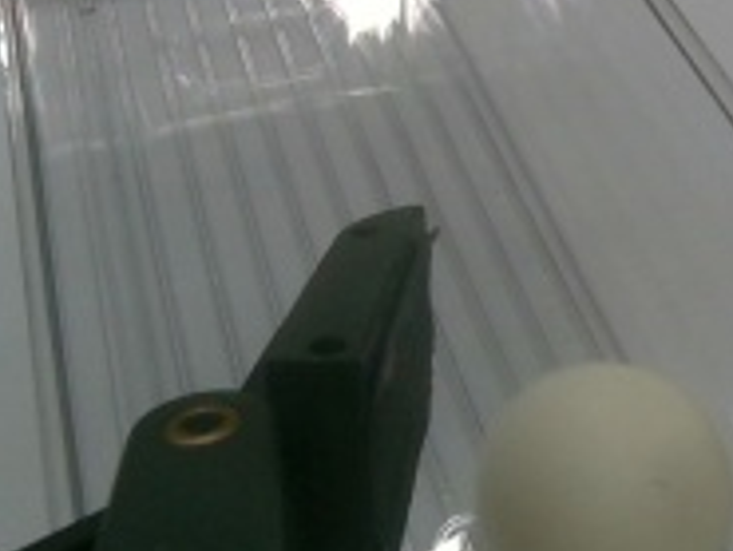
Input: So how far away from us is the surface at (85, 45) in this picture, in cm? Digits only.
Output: 23.2
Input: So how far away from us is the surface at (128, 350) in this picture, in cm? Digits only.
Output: 18.5
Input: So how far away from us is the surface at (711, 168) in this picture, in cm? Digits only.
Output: 21.0
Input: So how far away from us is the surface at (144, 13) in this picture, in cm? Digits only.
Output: 23.9
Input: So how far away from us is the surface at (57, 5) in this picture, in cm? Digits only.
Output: 24.0
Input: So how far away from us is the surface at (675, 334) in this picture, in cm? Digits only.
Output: 18.4
